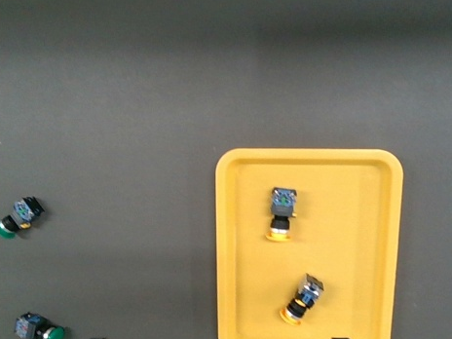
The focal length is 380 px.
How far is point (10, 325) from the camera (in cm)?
70.3
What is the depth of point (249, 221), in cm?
59.5
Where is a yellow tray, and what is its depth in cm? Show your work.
Position in the image: (348, 207)
Edge pixels: (217, 254), (395, 259)
Apparent size = sqrt((395 - 217)^2 + (259 - 254)^2) = 178 px
Physical size ≈ 26.6 cm
Distance from the camera = focal length * physical size / apparent size = 380 * 26.6 / 178 = 56.8 cm
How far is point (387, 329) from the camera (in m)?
0.57
